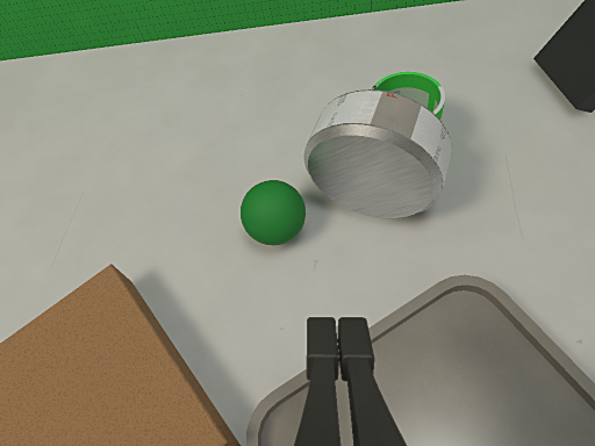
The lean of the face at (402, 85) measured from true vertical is 0 deg.
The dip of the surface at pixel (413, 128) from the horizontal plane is 30 deg.
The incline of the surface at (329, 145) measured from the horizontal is 89 deg.
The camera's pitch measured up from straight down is 33 deg.
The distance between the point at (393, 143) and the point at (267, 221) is 8.8 cm.
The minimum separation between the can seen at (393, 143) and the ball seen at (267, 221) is 1.2 cm.
